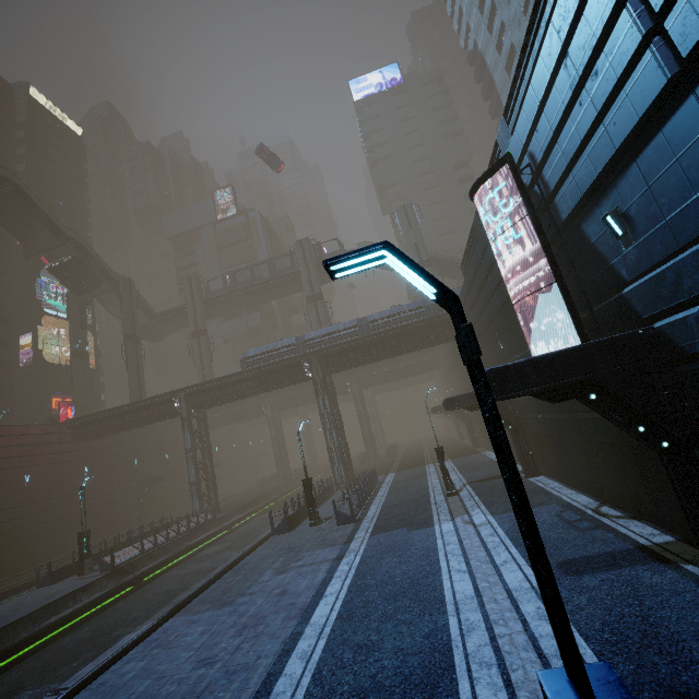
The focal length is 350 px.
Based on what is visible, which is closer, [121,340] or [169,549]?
[169,549]

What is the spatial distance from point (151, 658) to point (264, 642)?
332cm

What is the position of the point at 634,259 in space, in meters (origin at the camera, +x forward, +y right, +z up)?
(7.54, 6.13, 1.94)

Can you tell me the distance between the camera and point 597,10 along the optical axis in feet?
21.0

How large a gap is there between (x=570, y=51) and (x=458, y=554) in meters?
13.2

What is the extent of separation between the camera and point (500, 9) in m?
35.8

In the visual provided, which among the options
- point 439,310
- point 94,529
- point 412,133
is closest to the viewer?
point 439,310

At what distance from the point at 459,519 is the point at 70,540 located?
37.6 metres

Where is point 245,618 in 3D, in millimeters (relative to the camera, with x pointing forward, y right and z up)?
(10047, -2998, -7739)

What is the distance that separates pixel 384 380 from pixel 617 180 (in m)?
43.8

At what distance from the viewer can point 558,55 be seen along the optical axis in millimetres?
7770

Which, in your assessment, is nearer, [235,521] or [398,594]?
[398,594]

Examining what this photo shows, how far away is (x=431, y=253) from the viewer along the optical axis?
44875 mm

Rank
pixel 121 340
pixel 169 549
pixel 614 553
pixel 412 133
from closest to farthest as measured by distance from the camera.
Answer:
pixel 614 553 → pixel 169 549 → pixel 412 133 → pixel 121 340

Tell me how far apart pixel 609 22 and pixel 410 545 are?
48.0 ft

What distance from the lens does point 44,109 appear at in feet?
186

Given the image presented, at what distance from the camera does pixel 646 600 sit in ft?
21.8

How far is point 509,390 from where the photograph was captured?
7492 millimetres

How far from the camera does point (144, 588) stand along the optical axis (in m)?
19.4

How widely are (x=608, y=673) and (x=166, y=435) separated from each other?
2155 inches

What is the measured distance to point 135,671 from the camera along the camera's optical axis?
341 inches

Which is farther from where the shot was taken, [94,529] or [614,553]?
[94,529]

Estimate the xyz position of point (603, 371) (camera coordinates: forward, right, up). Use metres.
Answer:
(7.20, 5.23, -0.46)
